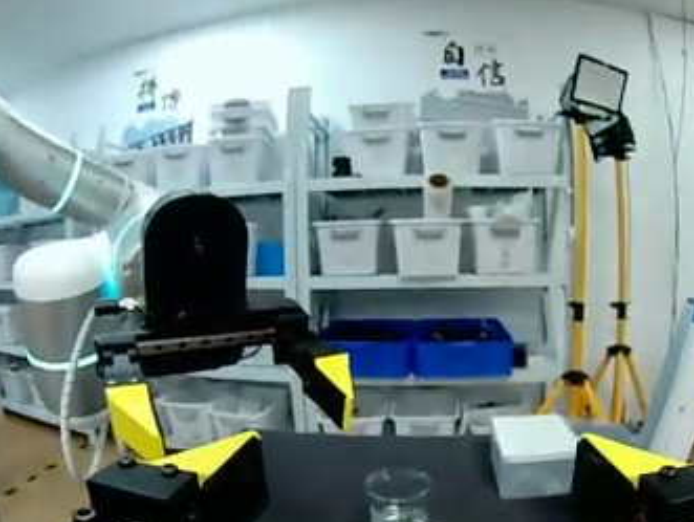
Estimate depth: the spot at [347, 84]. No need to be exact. 239 centimetres
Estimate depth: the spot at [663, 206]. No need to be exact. 203 centimetres
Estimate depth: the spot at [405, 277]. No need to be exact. 180 centimetres
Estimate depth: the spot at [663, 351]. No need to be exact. 203 centimetres
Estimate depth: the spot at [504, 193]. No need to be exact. 201 centimetres
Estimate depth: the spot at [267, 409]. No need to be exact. 203 centimetres
